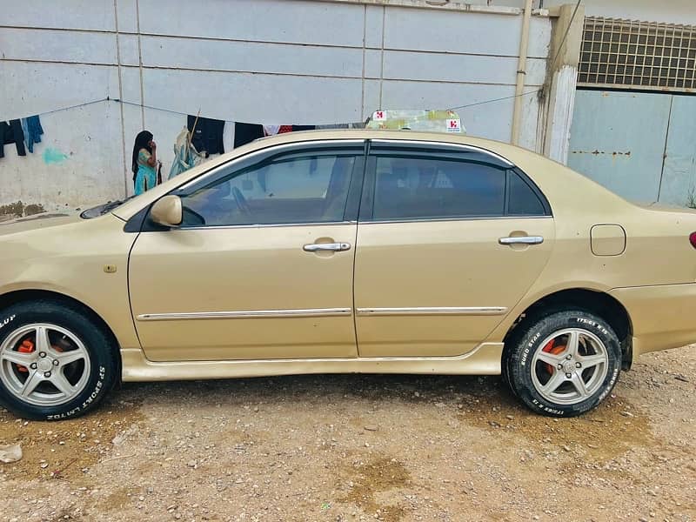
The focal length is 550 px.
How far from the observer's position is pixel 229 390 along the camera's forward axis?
11.7 ft

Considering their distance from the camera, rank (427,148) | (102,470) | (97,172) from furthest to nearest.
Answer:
(97,172) → (427,148) → (102,470)

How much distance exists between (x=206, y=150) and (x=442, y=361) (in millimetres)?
5441

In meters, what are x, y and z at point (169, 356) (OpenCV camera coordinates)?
(-1.02, 0.54, 3.14)

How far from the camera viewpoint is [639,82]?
8398mm

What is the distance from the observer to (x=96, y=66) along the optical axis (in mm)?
7195

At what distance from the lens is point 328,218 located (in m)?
3.09

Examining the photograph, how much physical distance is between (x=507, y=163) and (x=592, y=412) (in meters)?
1.64

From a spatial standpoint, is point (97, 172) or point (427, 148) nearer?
point (427, 148)

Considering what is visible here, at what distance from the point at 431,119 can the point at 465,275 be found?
145 cm

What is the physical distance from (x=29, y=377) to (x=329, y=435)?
170 centimetres

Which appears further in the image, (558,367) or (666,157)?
(666,157)

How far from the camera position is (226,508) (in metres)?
2.46

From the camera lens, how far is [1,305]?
10.1ft

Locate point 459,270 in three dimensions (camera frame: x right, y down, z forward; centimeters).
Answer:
(63, 5, 309)

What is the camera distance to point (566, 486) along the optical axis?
8.79 ft

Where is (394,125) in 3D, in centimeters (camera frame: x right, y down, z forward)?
(34, -99, 404)

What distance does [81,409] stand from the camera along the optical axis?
3113 millimetres

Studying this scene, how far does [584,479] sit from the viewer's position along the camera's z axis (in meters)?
2.73

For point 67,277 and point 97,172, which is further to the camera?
point 97,172

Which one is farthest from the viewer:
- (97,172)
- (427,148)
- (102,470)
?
(97,172)

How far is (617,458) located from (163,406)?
8.50 ft

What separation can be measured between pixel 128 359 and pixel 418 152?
2.05 metres
